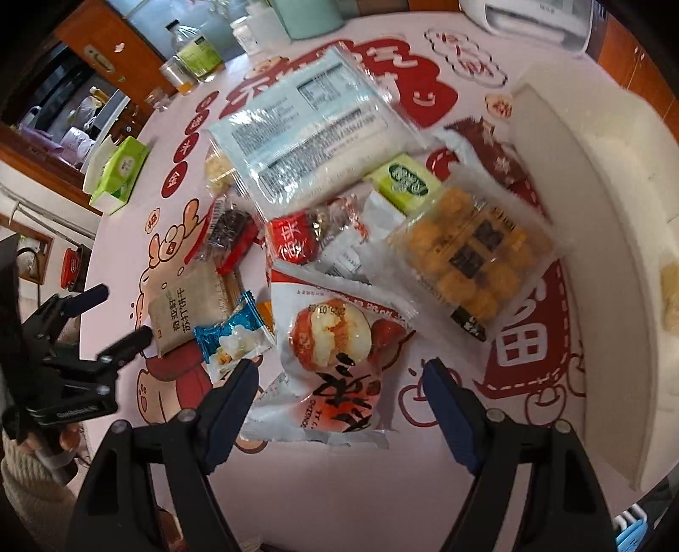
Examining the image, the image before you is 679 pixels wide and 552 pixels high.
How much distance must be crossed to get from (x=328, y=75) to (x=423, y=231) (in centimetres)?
14.9

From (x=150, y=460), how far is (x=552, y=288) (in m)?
0.246

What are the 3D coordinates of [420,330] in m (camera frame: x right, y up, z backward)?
(0.046, -0.022, -0.142)

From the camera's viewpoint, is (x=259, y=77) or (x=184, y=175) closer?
(x=184, y=175)

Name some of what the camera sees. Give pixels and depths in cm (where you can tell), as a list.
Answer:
- cream knitted sleeve (30, 476)
- white-and-red snack bag (331, 361): 12.2 cm

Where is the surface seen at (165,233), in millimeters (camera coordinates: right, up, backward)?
(-221, 75, -268)

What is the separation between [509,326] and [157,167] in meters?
0.524

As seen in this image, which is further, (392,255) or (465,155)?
(465,155)

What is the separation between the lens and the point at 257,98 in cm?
16.4

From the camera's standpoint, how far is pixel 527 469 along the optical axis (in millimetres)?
120

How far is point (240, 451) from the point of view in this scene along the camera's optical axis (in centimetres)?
18.2

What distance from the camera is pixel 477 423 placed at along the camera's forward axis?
0.067 meters

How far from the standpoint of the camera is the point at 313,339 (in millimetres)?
125

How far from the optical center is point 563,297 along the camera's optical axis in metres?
0.141

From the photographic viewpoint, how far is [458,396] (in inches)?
3.20

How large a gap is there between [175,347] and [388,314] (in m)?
0.210

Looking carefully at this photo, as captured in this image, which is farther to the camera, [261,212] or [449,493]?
[261,212]

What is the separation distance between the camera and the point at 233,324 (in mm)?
178
